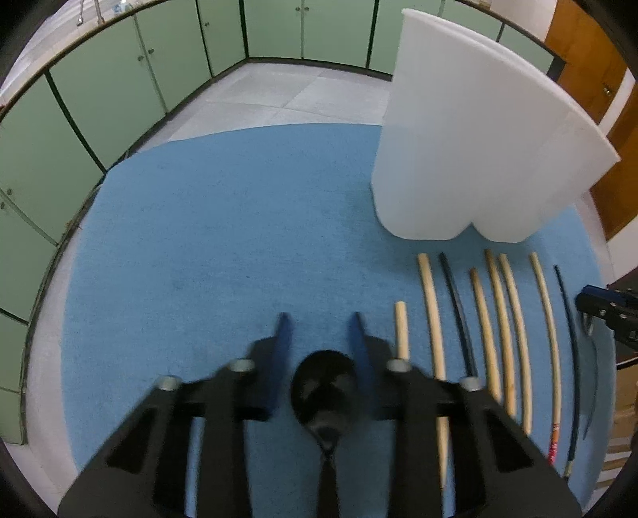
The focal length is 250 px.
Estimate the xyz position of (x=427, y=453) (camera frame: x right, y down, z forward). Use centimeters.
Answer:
(2.4, 4.3, 3.9)

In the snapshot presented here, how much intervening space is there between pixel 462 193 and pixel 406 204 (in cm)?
3.3

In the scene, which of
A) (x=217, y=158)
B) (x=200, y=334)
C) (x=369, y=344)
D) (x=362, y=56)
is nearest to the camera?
(x=369, y=344)

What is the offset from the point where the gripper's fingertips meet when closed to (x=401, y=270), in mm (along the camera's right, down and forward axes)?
(49, -30, 13)

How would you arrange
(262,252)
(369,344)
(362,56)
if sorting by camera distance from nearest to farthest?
(369,344), (262,252), (362,56)

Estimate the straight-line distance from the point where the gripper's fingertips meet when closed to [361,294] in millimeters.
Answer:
29

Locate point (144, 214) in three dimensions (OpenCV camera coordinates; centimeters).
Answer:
(-13.9, -3.7, 15.5)

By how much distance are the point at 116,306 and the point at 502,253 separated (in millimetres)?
284

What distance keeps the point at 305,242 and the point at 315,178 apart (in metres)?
0.05

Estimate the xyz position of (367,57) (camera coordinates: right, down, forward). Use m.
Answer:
(0.296, -1.315, 1.152)

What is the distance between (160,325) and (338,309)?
0.11 m

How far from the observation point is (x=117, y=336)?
116mm

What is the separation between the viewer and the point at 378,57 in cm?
112.7

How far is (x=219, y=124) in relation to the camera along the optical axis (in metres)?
0.98

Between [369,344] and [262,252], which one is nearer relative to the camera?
[369,344]

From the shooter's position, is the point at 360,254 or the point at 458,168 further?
the point at 360,254

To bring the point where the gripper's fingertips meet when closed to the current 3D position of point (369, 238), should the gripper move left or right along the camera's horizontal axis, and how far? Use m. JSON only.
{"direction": "right", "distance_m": 0.030}

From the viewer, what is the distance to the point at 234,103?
1.07 metres

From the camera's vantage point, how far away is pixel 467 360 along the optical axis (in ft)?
0.39

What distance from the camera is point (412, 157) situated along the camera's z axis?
10.5 cm

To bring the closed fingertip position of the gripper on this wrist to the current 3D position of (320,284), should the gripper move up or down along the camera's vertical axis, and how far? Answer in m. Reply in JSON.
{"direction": "up", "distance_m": 0.022}

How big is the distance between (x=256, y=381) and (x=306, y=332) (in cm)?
5.7

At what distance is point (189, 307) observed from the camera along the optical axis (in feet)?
0.42

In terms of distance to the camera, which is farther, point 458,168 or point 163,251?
point 163,251

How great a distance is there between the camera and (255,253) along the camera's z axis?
14.5cm

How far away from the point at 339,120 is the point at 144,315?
1131 mm

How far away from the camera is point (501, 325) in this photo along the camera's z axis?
0.13m
